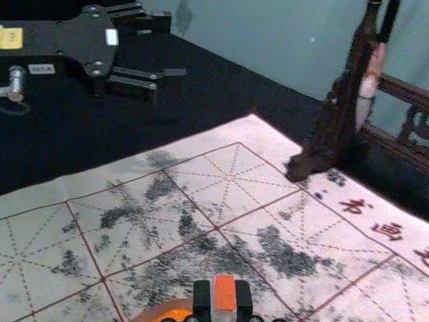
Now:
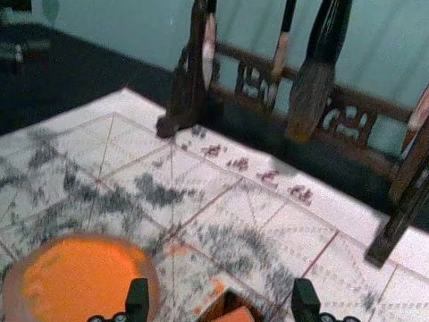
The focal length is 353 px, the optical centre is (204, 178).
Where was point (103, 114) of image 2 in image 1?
[227, 144]
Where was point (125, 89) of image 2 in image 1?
[253, 115]
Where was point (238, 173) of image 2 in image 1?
[388, 246]
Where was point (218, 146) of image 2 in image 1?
[361, 201]
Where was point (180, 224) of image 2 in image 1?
[312, 307]
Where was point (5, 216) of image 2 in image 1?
[117, 257]
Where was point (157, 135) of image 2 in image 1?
[286, 177]
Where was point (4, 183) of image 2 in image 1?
[120, 216]
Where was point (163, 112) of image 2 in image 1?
[295, 148]
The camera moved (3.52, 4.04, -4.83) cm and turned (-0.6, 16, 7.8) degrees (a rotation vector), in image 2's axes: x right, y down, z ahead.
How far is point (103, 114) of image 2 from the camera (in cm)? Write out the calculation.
Same point in image 1: (227, 144)
Lens distortion: small
Without the rotation = (227, 144) rotated by (0.6, -16, -7.8) degrees = (122, 143)
Disparity in y = 143 - 114 = 29 px
Pixels from centre = 143 - 178 = -35 px
Depth = (focal length * move down - pixels from centre * move ahead) / disparity = (353 * 4.04 - (-35) * (-4.83)) / 29 = (1426.12 - 169.05) / 29 = 1257.07 / 29 = 43.3 cm
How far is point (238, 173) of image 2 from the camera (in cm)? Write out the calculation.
Same point in image 1: (388, 246)
Lens distortion: small
Without the rotation = (388, 246) rotated by (0.6, -16, -7.8) degrees = (282, 219)
Disparity in y = 219 - 173 = 46 px
Pixels from centre = 219 - 178 = 41 px
Depth = (focal length * move down - pixels from centre * move ahead) / disparity = (353 * 4.04 - 41 * (-4.83)) / 46 = (1426.12 - (-198.03)) / 46 = 1624.15 / 46 = 35.3 cm
